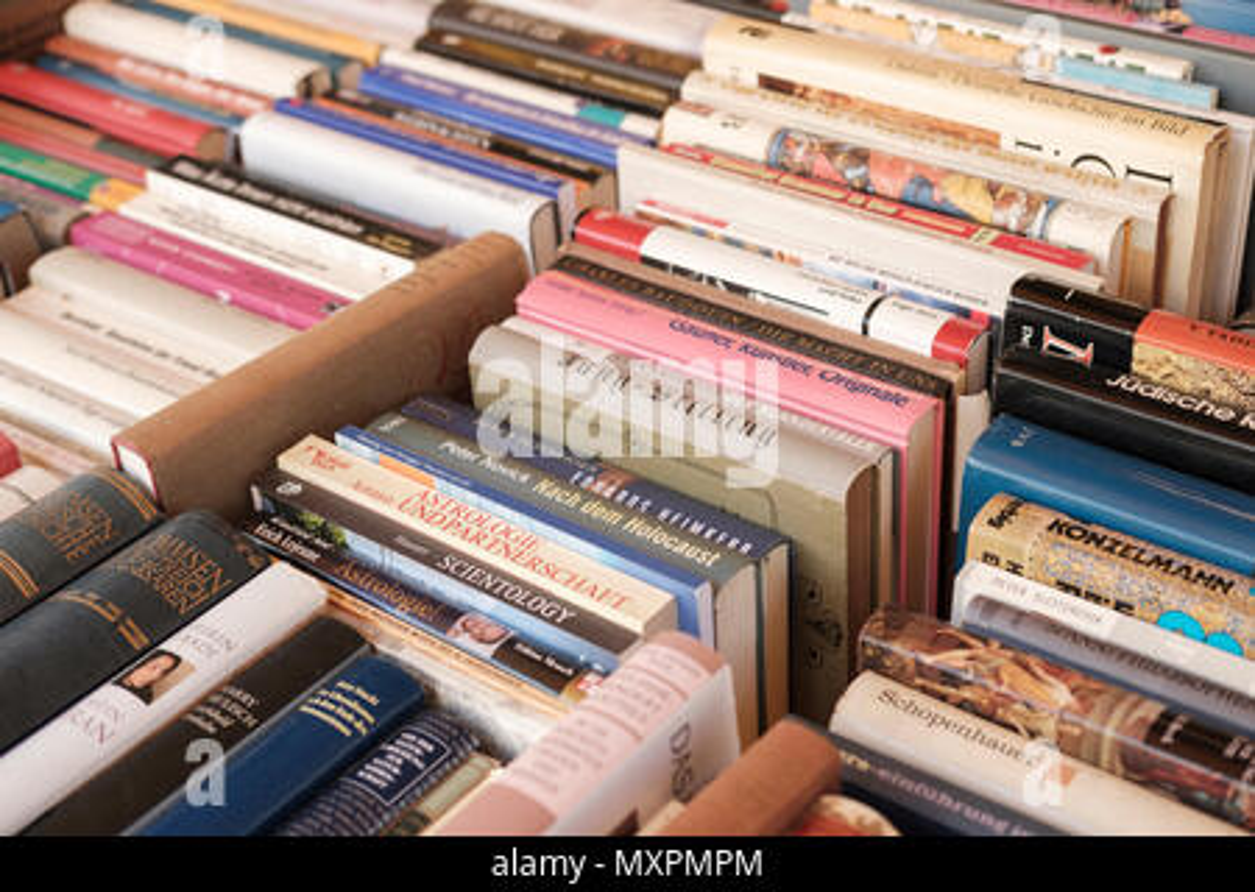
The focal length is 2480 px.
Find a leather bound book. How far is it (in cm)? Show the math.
Pixel: (324, 377)
Endpoints: (140, 480), (525, 263)
Span in pixels = √((525 - 140)² + (480 - 263)²) = 442 px
True span ≈ 19.1 cm
Distance from the camera = focal length × true span / span in pixels = 2480 × 19.1 / 442 = 107.2 cm
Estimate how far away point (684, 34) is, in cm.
121.9
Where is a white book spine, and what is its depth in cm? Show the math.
Pixel: (1008, 767)
Endpoints: (840, 701), (1242, 834)
Span in pixels = √((1242 - 840)² + (834 - 701)²) = 423 px
True span ≈ 15.3 cm
Distance from the camera = focal length × true span / span in pixels = 2480 × 15.3 / 423 = 89.7 cm
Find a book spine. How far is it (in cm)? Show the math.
Pixel: (896, 177)
Endpoints: (667, 115), (1119, 238)
Span in pixels = √((1119 - 667)² + (238 - 115)²) = 468 px
True span ≈ 20.9 cm
Distance from the camera = focal length × true span / span in pixels = 2480 × 20.9 / 468 = 110.8 cm
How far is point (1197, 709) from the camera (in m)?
0.903
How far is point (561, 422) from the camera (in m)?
1.059
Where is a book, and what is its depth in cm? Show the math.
Pixel: (999, 124)
Endpoints: (720, 23), (1211, 196)
Span in pixels = √((1211 - 720)² + (196 - 23)²) = 521 px
True span ≈ 23.2 cm
Distance from the camera = focal length × true span / span in pixels = 2480 × 23.2 / 521 = 110.4 cm
